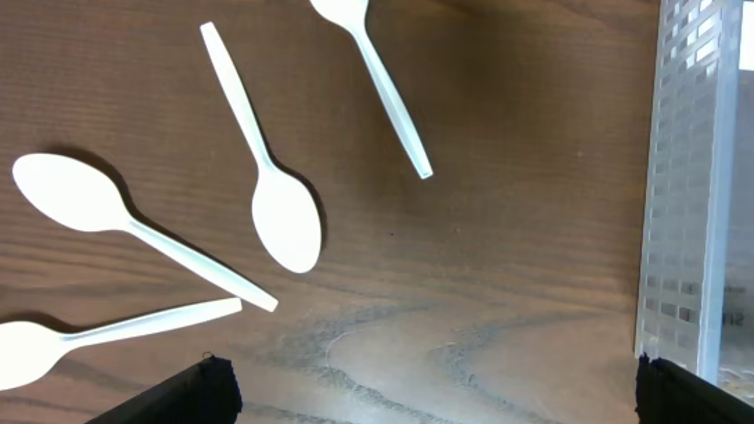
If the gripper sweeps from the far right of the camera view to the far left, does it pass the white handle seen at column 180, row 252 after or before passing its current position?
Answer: after
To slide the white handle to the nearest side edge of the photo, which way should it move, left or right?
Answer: left
